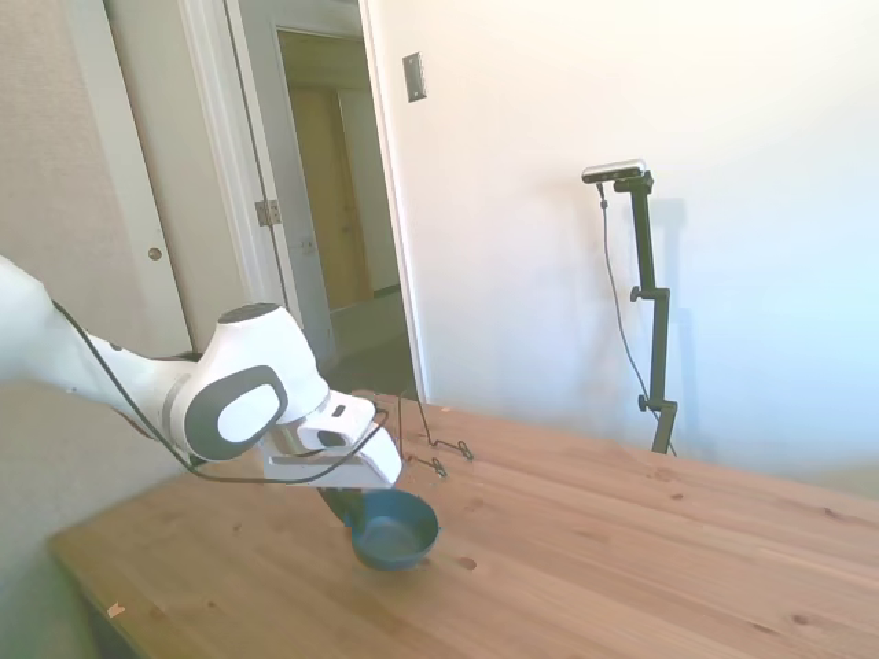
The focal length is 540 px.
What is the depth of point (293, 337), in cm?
60.2
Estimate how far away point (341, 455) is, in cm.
65.5
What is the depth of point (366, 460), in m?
0.638
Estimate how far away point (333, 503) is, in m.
0.720
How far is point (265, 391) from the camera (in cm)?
56.0
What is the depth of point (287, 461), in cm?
69.5
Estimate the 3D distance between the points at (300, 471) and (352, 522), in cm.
10.4
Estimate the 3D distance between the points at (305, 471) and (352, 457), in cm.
8.3
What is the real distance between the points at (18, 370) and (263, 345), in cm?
20.7
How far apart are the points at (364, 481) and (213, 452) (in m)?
0.194
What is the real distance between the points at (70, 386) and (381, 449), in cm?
32.5
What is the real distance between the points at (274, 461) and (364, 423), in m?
0.162
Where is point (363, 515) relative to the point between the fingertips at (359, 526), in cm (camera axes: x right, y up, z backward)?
0.7, 1.9, 1.0
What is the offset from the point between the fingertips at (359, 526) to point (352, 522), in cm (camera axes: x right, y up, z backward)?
-0.7, 1.2, 1.8
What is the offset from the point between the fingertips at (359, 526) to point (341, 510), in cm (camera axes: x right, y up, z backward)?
-2.0, 3.1, 2.5
